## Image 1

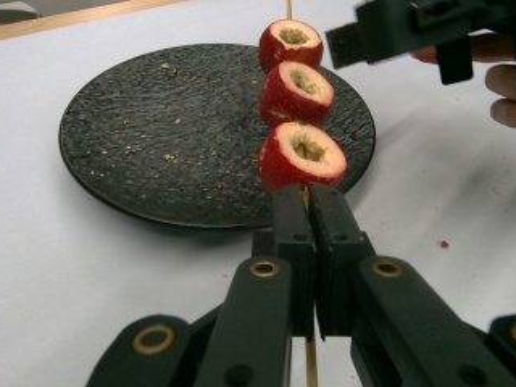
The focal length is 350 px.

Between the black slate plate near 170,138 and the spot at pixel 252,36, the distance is 8.3 in.
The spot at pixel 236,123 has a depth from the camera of 10.1 in.
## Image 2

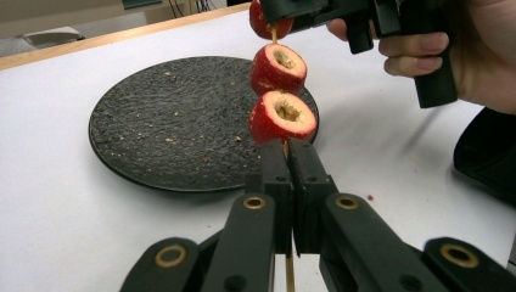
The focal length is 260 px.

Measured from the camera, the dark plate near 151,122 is 9.7 in away.
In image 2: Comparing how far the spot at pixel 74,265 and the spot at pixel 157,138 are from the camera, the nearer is the spot at pixel 74,265.
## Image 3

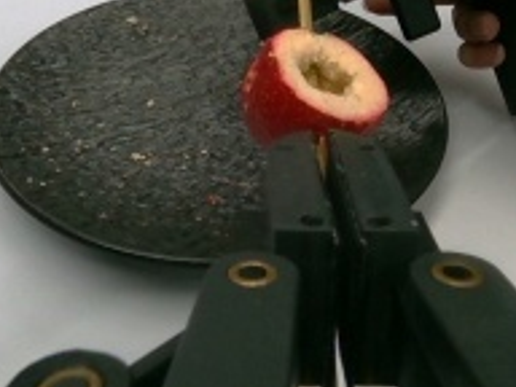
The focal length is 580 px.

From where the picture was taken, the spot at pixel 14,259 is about 8.8 in away.
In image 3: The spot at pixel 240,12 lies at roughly 13.0 in from the camera.
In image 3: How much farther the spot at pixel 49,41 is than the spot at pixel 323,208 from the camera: 8.1 in.
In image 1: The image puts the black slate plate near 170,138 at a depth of 9.4 in.
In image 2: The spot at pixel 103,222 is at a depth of 7.2 in.
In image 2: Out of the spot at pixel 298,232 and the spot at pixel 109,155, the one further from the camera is the spot at pixel 109,155.
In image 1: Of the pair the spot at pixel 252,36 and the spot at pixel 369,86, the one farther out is the spot at pixel 252,36.
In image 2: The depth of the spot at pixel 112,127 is 8.9 in.
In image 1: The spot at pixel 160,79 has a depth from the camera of 11.0 in.
